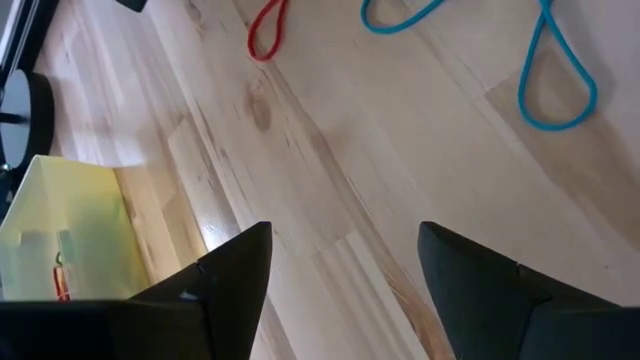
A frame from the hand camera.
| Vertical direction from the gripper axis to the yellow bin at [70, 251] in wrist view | down |
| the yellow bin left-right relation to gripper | left |
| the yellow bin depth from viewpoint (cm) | 28.4 |
